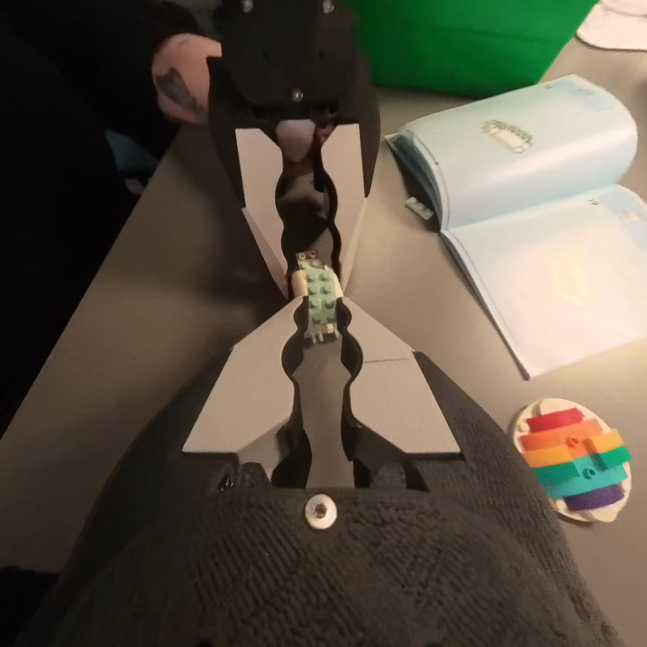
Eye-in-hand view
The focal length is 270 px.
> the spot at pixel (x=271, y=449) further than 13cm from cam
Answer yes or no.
no
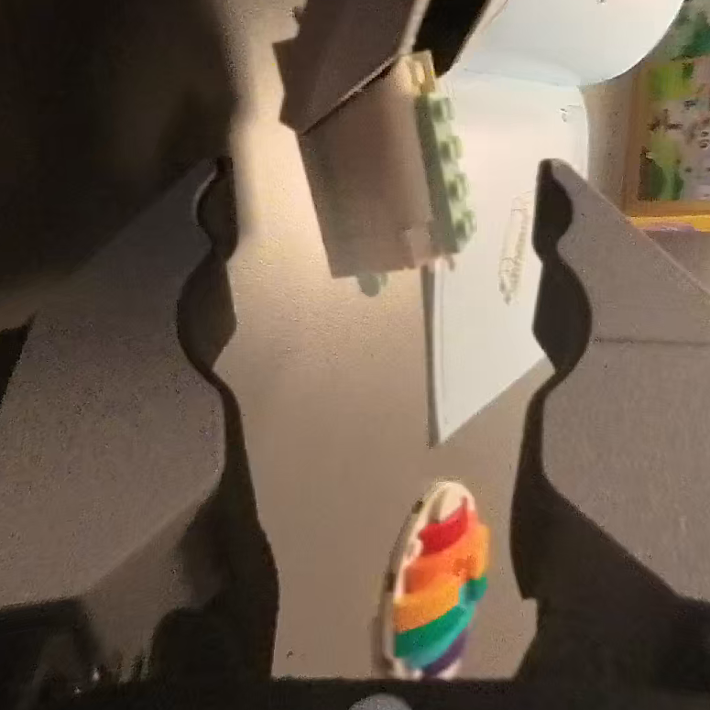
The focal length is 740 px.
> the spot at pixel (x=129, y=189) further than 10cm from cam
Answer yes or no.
yes
